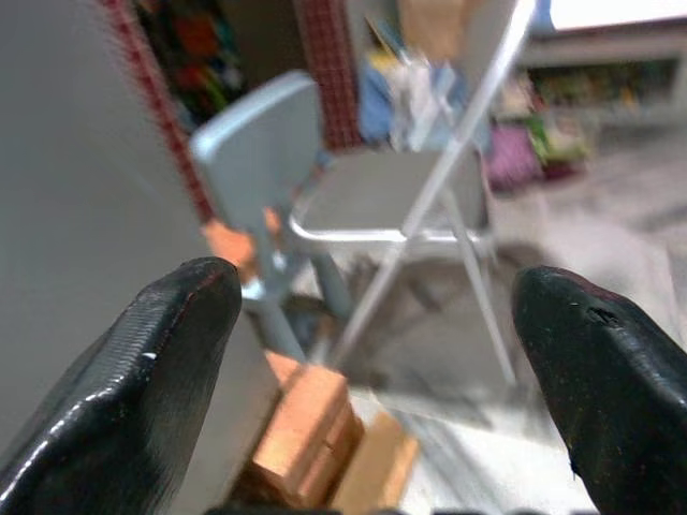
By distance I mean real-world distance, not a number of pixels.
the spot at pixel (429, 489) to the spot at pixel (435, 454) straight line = 6.7 centimeters.
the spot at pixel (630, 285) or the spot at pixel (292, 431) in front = The spot at pixel (292, 431).
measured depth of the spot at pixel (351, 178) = 93.5 centimeters.
